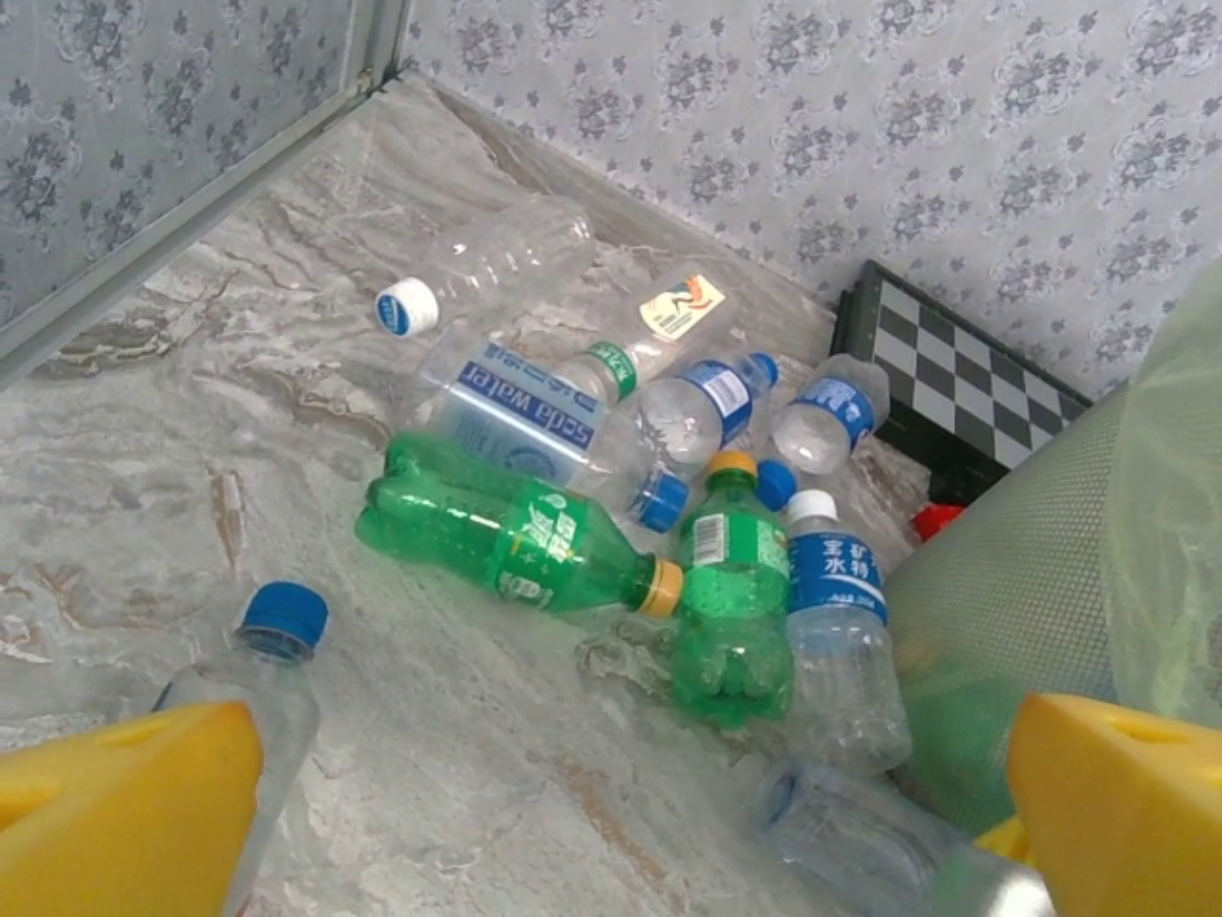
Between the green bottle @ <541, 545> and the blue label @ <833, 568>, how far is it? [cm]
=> 16.8 centimeters
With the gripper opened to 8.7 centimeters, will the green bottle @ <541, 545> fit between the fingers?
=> yes
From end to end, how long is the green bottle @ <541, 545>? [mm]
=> 159 millimeters
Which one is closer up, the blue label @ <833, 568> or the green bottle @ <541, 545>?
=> the green bottle
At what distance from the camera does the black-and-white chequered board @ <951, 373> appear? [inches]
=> 25.0 inches
